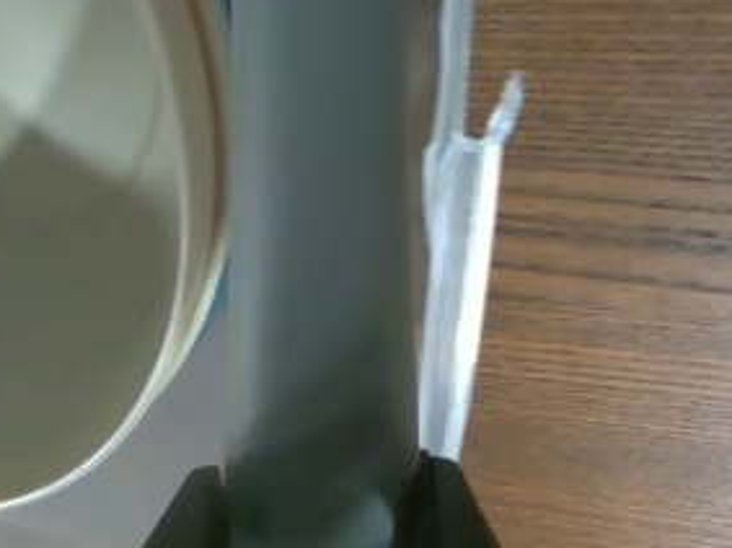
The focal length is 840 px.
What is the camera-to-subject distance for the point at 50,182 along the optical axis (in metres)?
0.200

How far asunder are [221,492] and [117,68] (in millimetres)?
124

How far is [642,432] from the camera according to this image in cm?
23.4

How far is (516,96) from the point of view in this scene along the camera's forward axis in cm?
20.0

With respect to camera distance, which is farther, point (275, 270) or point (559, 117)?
point (559, 117)

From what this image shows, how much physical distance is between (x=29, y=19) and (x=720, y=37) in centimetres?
15.6

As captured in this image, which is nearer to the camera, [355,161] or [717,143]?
[355,161]

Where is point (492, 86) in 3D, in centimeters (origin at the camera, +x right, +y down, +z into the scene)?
(3.0, -4.5, 20.1)

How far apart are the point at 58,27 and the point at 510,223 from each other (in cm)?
12.0

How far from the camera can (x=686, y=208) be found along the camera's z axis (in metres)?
0.204

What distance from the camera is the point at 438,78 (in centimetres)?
20.1

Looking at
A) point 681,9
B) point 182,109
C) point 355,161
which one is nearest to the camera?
point 355,161

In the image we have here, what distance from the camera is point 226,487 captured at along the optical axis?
92mm

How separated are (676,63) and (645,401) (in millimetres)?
90

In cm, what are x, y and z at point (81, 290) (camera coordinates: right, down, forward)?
(-6.5, 0.4, 18.9)

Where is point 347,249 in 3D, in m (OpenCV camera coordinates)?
(-0.002, -0.003, 0.086)

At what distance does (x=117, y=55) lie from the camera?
7.24 inches

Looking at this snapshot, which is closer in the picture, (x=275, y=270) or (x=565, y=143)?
(x=275, y=270)

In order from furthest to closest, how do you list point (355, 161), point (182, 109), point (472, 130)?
point (472, 130), point (182, 109), point (355, 161)

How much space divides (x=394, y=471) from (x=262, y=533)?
15 mm

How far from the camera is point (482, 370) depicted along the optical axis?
23.6 centimetres

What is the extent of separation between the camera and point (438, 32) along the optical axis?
19.6 cm
